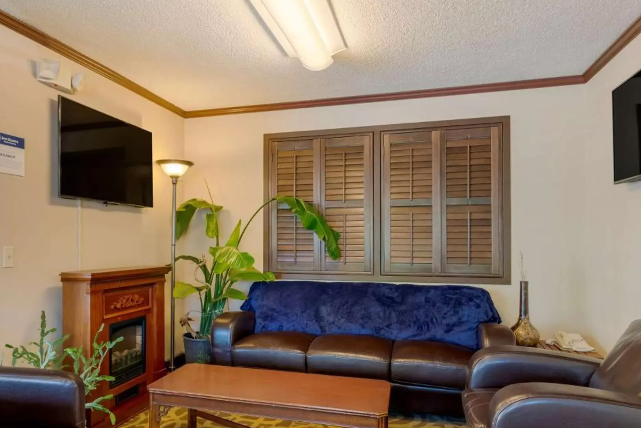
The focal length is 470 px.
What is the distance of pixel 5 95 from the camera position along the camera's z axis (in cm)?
246

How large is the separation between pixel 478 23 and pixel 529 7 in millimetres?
263

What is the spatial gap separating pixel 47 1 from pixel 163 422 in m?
2.60

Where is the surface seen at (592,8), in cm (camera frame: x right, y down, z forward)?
(145, -111, 290)

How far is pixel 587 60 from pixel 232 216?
3005 millimetres

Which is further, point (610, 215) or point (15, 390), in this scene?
point (610, 215)

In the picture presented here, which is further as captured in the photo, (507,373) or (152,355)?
(152,355)

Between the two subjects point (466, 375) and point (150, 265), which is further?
point (150, 265)

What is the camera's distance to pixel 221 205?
446 centimetres

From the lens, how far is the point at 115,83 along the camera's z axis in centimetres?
347

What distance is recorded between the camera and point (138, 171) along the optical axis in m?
3.62

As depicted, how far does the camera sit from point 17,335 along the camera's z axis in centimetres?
246

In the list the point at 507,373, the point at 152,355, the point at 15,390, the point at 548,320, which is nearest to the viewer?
the point at 15,390

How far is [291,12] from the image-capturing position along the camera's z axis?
2.55 meters

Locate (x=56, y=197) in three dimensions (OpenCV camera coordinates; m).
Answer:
(-1.72, -0.11, 2.82)

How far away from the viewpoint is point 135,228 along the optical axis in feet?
12.2

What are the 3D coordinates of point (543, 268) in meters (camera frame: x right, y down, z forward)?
(1.72, 0.45, 4.05)

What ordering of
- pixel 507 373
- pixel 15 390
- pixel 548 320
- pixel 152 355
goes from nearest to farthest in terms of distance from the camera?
pixel 15 390 < pixel 507 373 < pixel 152 355 < pixel 548 320

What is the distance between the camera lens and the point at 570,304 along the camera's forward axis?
157 inches

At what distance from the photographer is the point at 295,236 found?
4.32 metres

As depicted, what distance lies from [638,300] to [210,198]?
3.33 meters

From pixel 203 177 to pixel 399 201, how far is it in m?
1.88

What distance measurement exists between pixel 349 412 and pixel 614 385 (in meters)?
1.11
